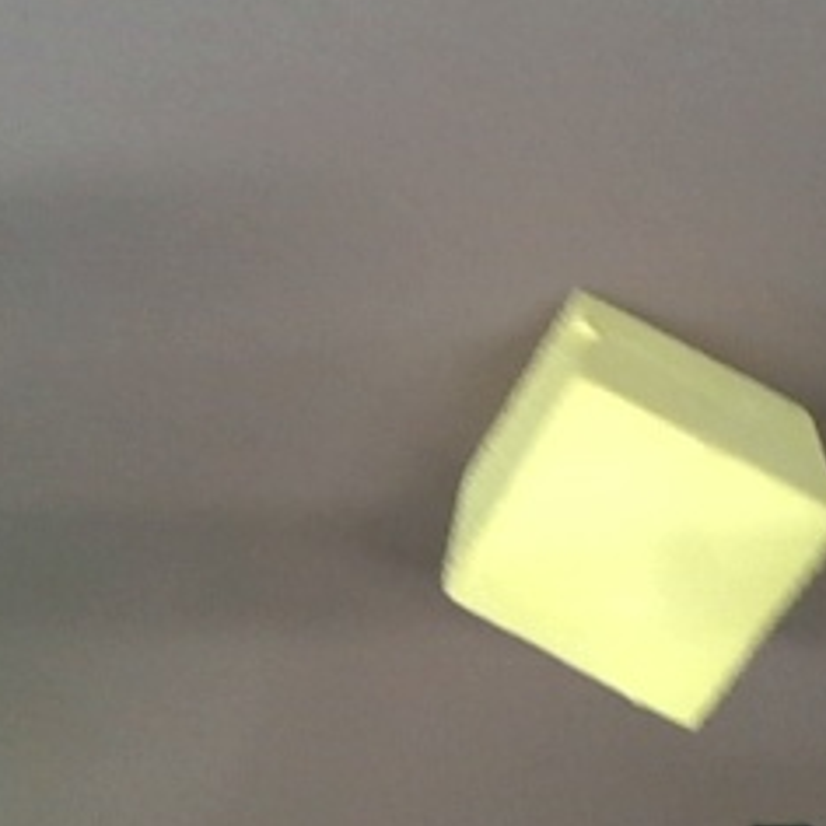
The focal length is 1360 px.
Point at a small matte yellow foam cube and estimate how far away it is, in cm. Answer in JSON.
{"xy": [652, 505], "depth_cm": 27.2}
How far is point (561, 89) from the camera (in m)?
0.303
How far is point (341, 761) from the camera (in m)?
0.375
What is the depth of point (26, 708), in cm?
38.2
